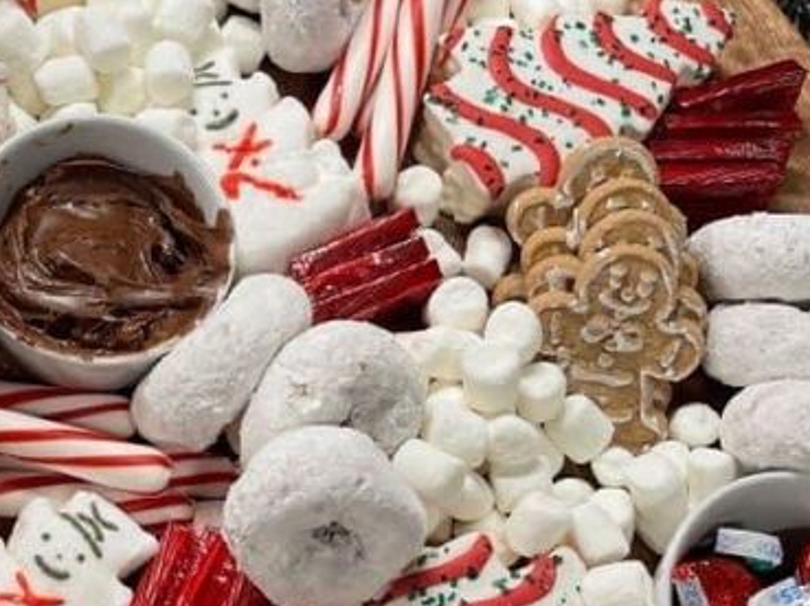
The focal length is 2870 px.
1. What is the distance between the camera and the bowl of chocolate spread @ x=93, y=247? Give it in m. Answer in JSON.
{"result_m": 0.724}
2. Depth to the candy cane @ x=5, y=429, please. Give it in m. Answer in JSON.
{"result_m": 0.720}
